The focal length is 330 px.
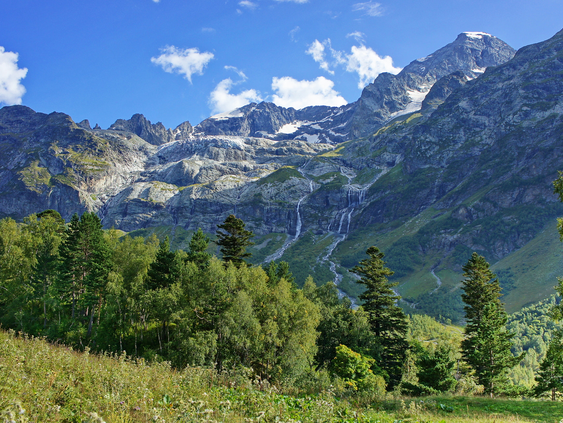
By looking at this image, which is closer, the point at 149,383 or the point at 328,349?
the point at 149,383

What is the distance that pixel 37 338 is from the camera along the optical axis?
593 inches

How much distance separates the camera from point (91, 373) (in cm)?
1189

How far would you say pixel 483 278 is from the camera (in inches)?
1723

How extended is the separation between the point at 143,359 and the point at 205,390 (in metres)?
4.40

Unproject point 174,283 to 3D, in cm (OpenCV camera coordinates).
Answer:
(-1227, 834, 3914)

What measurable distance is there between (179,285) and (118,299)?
11017 mm

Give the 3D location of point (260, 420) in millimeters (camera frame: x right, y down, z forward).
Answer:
(-565, 5865, 9392)

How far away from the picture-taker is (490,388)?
3447 cm

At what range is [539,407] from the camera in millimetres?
18708

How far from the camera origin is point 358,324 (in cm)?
4322

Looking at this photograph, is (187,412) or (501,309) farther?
(501,309)

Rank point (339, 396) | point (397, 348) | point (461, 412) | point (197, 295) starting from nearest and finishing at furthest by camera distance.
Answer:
point (461, 412) < point (339, 396) < point (197, 295) < point (397, 348)

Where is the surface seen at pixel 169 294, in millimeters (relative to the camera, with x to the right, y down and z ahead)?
(-11503, 8599, 35011)

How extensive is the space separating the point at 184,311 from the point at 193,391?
2272cm

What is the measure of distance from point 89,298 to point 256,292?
23.6m

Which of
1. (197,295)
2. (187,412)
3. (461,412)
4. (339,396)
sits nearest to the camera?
(187,412)

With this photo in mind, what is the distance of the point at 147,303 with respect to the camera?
37.8 meters

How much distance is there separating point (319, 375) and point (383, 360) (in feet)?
49.0

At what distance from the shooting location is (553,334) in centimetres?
2138

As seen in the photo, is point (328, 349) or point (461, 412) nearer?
point (461, 412)

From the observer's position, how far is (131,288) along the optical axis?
43591 millimetres

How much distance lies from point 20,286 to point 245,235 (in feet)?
116
